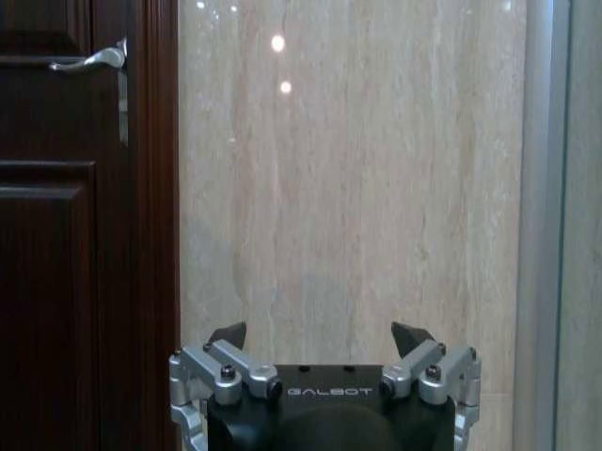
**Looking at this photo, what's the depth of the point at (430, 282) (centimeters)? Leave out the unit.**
46.1

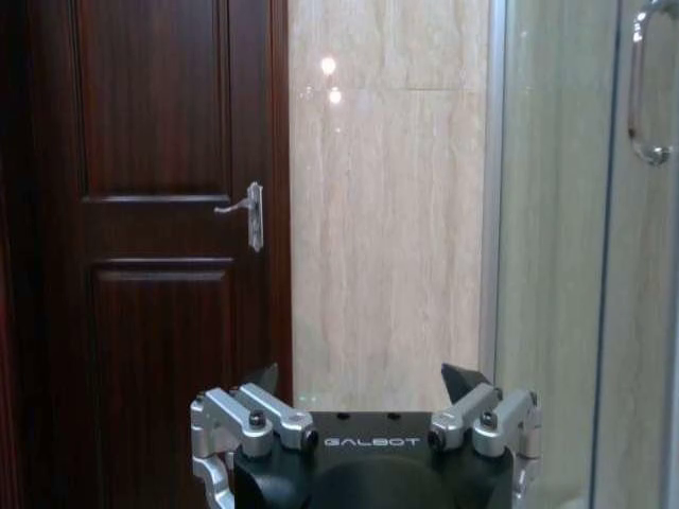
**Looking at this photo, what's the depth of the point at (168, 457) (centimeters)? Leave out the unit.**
106.6

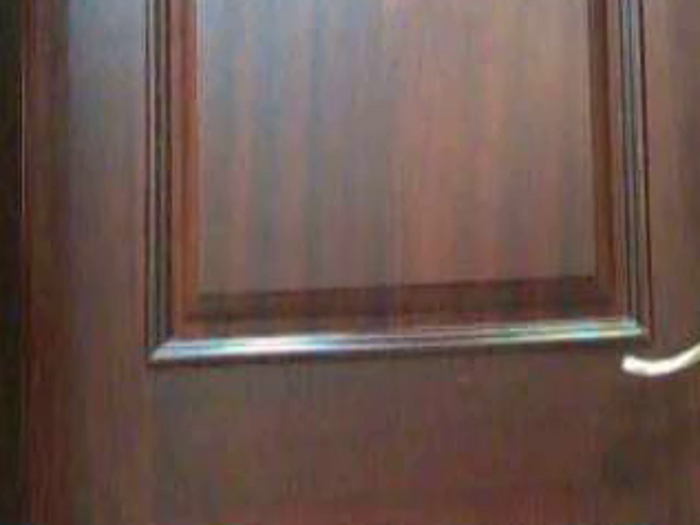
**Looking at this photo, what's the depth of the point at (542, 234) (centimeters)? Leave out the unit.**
62.5

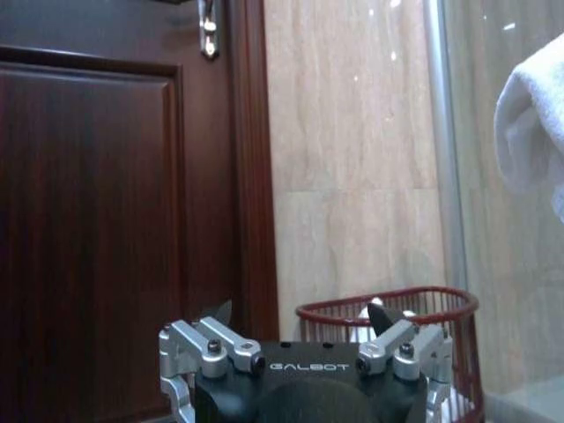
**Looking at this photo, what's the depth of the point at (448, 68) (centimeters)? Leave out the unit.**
83.4

